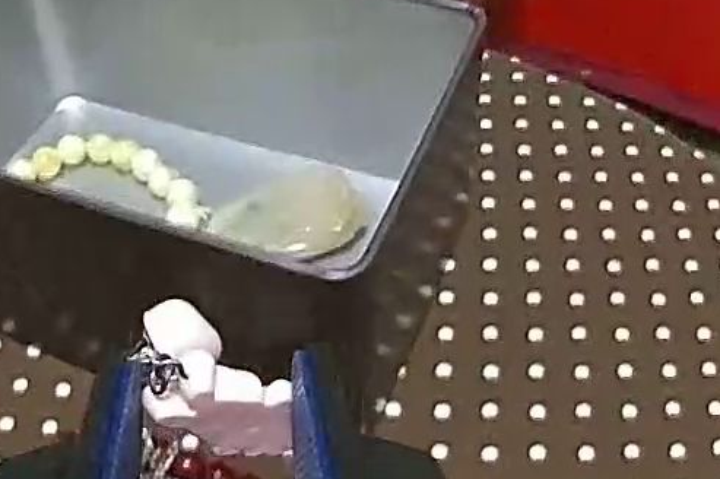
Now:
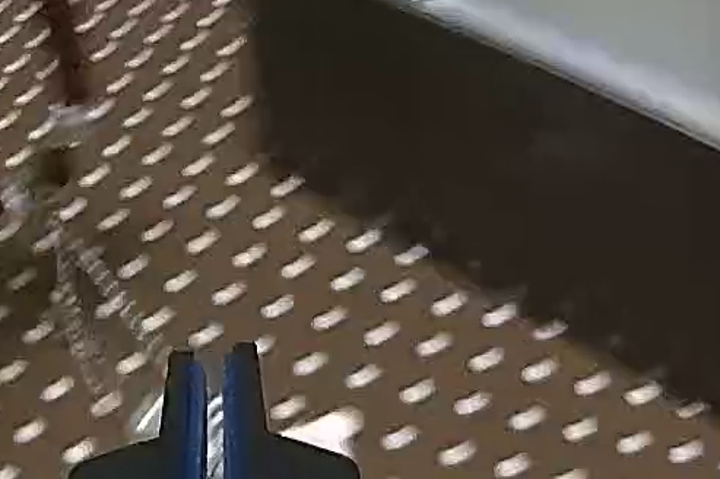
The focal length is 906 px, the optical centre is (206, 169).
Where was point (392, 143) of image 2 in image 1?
out of view
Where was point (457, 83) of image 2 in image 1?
[4, 218]
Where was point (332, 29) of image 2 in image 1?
out of view
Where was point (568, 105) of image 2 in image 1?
[79, 225]
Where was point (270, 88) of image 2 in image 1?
out of view
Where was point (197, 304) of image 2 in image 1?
out of view
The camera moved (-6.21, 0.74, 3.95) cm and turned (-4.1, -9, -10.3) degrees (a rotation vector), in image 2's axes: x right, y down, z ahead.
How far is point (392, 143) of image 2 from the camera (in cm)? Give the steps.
In image 1: out of view, so can't triangulate
Depth ≈ 19.3 cm
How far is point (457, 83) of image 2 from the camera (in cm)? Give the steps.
In image 1: (4, 218)
Lens distortion: too large to triangulate
Depth ≈ 16.8 cm
